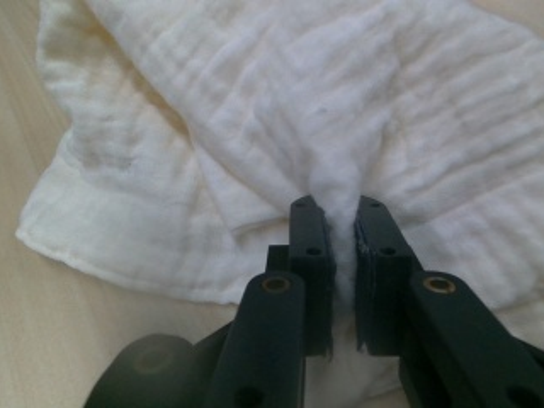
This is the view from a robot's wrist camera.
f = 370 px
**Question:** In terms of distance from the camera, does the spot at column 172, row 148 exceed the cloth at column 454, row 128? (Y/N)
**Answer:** Y

